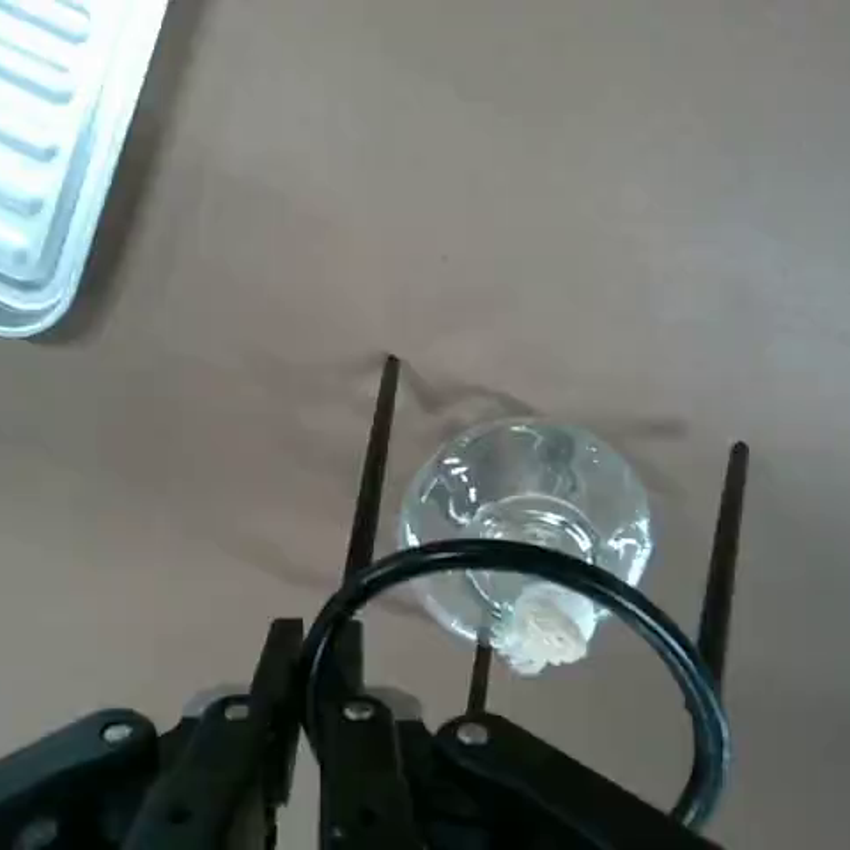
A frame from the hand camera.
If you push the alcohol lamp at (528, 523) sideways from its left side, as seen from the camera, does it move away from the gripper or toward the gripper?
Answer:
Away from the gripper.
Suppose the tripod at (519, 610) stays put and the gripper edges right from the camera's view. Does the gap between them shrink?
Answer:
Yes.
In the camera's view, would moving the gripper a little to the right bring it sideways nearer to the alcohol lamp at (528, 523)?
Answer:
Yes.
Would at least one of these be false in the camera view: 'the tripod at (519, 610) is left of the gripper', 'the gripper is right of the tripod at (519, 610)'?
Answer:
Yes.
